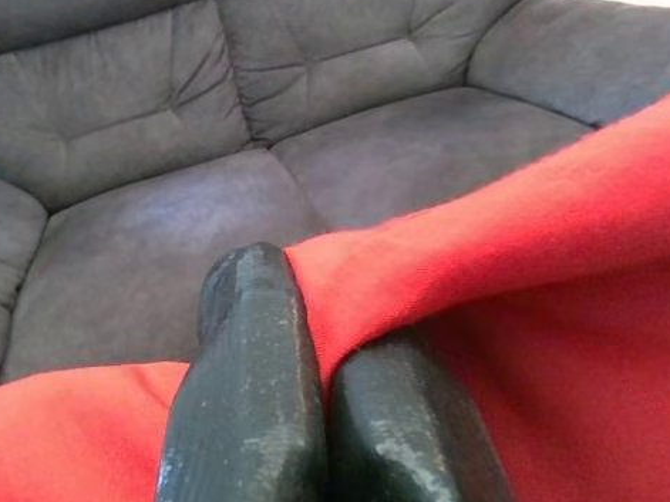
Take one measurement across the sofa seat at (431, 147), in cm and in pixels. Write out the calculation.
True size ≈ 41.4 cm
Endpoints: (303, 188), (547, 111)
Apparent size = √((547 - 303)² + (188 - 111)²) = 256 px
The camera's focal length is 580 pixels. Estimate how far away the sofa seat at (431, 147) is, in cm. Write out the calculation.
Depth = focal length × true size / apparent size = 580 × 41.4 / 256 = 93.8 cm
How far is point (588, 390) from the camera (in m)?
0.078
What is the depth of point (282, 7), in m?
1.082
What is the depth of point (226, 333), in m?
0.064
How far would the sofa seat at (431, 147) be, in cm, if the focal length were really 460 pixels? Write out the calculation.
Depth = focal length × true size / apparent size = 460 × 41.4 / 256 = 74.4 cm
